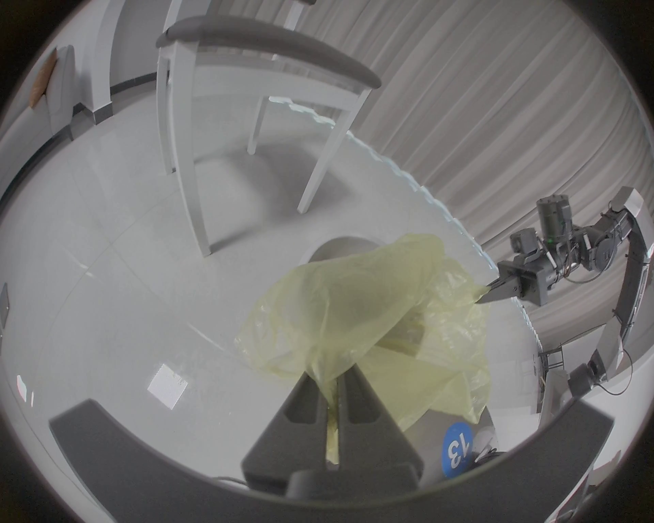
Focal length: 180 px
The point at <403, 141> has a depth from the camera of 107 cm.
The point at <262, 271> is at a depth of 43 cm.
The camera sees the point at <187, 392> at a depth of 24 cm.
